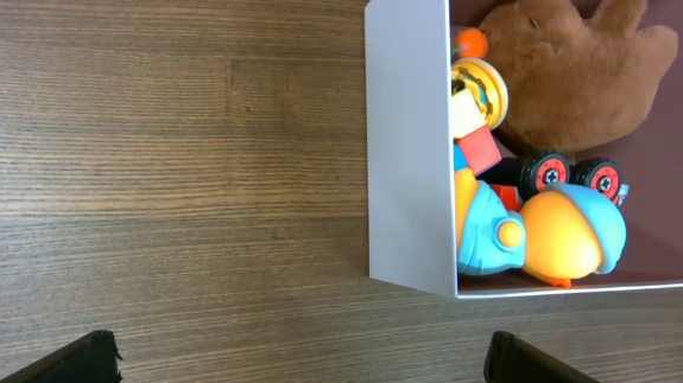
Centering the tool tip on the box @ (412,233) calls for a sideways translation of 5.8 cm to the right.
Expressed in the hand's own frame, the displacement to the plush is 16.4 cm to the right, 5.2 cm up and 17.0 cm forward.
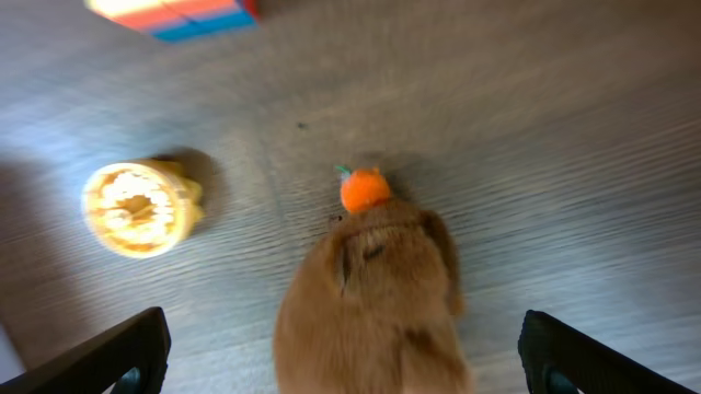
Centering the tool tip on the cube calls for a sideways translation of 7.8 cm to the left.
